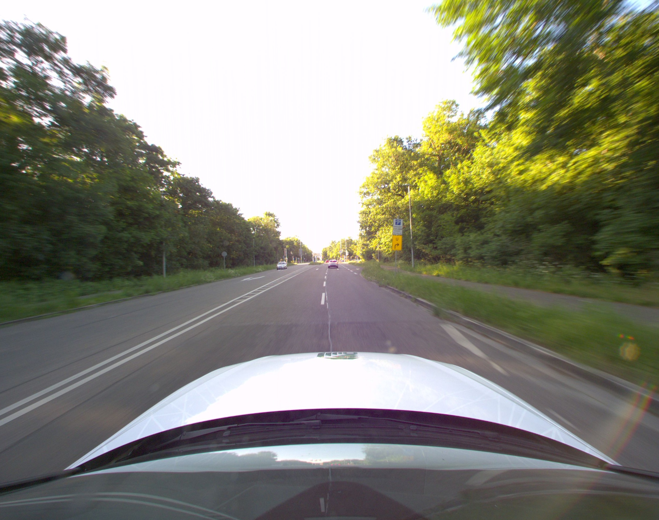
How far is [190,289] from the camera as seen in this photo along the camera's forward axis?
15.6m

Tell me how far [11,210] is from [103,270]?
6.24 metres

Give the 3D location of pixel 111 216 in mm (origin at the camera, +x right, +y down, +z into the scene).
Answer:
(-15690, -2906, 17350)

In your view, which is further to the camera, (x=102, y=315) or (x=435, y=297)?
(x=102, y=315)

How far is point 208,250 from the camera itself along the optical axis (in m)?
36.6

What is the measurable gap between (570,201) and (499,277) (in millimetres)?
3962

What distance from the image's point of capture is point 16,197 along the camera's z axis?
42.5 feet

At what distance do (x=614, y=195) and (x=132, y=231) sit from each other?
27272mm

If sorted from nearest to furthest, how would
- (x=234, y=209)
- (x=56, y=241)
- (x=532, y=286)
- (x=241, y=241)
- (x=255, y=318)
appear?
(x=255, y=318) → (x=532, y=286) → (x=56, y=241) → (x=241, y=241) → (x=234, y=209)

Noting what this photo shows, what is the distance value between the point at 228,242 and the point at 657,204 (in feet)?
145

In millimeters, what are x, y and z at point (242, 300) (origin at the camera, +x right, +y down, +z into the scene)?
(-3436, 1557, 9258)

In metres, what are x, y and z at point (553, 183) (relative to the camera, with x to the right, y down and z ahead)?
(11.19, -3.78, 12.58)

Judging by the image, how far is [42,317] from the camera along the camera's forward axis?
8497mm

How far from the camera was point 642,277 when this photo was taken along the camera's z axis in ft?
25.6

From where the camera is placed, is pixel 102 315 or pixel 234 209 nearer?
pixel 102 315

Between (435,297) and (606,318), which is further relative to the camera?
(435,297)

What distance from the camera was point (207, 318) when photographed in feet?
21.3

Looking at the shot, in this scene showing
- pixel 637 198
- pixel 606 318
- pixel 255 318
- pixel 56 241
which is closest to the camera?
pixel 606 318

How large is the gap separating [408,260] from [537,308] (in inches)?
1114

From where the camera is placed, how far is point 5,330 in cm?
659

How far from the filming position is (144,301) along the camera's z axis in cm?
1125

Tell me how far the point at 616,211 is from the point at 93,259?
27.4m

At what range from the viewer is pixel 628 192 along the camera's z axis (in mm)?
8021
